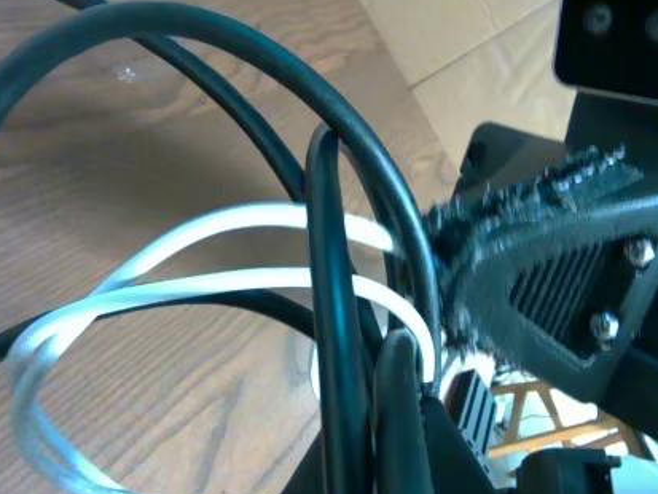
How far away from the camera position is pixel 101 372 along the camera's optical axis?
30.3cm

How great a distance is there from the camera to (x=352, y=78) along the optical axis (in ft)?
2.321

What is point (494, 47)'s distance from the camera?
0.778 metres

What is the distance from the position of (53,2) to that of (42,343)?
357mm

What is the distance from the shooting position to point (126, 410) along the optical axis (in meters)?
0.305

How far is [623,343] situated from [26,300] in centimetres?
28.5

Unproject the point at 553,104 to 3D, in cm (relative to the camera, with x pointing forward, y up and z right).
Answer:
(77.3, 22.5, 35.3)

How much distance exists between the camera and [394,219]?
0.100 metres

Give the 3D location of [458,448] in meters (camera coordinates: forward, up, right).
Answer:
(0.071, -0.028, 0.018)

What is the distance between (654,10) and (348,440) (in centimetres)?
13.3

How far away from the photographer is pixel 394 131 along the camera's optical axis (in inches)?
29.23

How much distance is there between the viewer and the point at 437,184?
79.4cm

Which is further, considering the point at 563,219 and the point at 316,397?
the point at 316,397

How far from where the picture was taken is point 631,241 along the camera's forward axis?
11.9 cm

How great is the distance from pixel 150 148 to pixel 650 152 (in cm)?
33.7

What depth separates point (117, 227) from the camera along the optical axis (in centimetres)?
34.7

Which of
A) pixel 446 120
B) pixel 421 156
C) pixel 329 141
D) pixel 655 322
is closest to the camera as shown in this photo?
pixel 329 141

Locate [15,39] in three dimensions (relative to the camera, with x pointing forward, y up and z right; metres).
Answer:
(0.348, 0.131, -0.195)

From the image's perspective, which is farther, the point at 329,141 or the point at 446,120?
the point at 446,120

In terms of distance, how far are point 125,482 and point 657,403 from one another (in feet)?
0.873

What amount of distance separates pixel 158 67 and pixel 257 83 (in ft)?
0.387

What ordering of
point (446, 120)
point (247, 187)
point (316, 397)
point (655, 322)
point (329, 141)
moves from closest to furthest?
point (329, 141) < point (655, 322) < point (316, 397) < point (247, 187) < point (446, 120)
